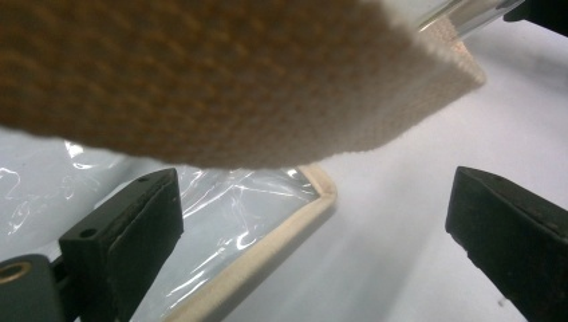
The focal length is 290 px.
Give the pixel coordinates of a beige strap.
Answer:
[201, 74]

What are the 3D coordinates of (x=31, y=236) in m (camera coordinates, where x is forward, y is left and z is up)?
(0.130, 0.114, -0.034)

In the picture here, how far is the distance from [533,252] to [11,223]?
191mm

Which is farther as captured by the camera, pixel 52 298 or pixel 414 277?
pixel 414 277

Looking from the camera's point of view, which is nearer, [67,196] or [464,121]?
[67,196]

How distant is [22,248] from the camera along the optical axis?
126 mm

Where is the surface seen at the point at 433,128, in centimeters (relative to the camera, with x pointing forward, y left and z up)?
(23.7, -12.2, 2.7)

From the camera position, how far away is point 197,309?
0.369 ft

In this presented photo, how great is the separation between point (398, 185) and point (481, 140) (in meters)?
0.11

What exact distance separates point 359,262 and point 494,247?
0.283ft

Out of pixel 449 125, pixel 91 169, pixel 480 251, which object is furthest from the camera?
pixel 449 125

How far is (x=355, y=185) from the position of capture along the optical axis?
183mm

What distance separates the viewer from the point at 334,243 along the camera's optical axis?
15.4 cm

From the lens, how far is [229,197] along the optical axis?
0.16 metres

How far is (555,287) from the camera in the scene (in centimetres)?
6.0

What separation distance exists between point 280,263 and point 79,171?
11.8 centimetres

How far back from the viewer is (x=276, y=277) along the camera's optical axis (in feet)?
0.45

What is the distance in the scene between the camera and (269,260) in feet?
0.45
